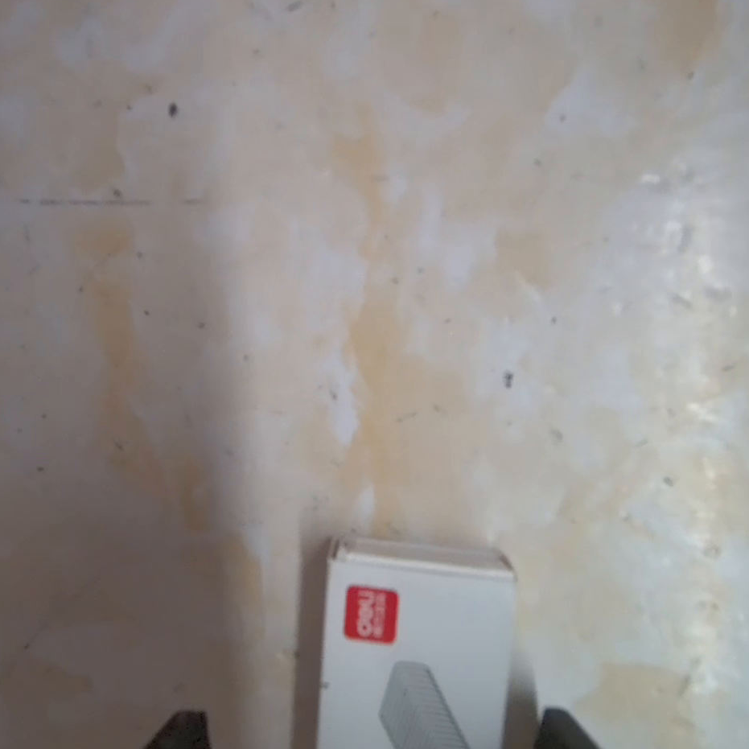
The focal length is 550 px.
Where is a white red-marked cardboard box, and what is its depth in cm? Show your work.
Position in the image: (413, 692)
Opposite edges: (319, 725), (502, 739)
Span in pixels = sqrt((502 - 319)^2 + (739 - 725)^2) = 184 px
Actual span ≈ 2.9 cm
Depth = focal length * actual span / span in pixels = 550 * 2.9 / 184 = 8.7 cm
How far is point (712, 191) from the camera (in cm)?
9.2
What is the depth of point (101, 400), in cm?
10.7
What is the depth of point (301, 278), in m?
0.101
